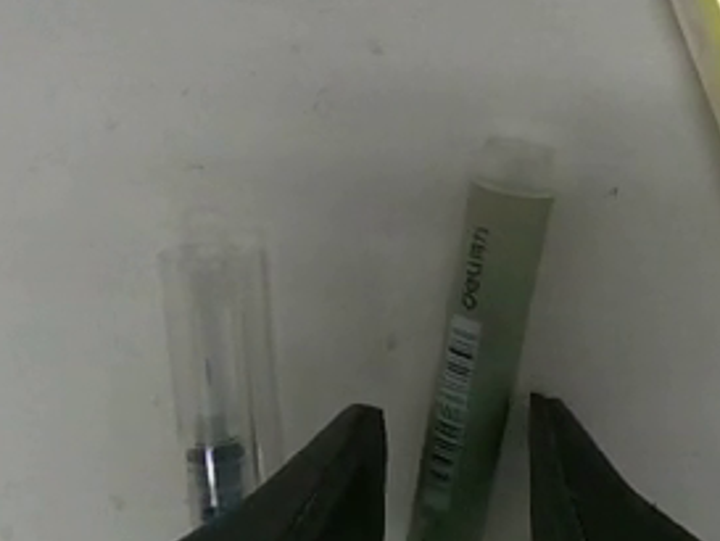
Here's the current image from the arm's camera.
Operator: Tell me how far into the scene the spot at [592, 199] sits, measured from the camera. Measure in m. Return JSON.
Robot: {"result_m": 0.136}
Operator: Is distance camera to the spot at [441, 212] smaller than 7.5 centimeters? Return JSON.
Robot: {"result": false}
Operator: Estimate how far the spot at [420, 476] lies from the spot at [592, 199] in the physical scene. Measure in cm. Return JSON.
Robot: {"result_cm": 4.8}
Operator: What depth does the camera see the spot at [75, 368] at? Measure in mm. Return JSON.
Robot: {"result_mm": 178}
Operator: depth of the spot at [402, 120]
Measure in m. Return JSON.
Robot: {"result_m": 0.145}
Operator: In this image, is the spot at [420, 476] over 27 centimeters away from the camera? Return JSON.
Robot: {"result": false}
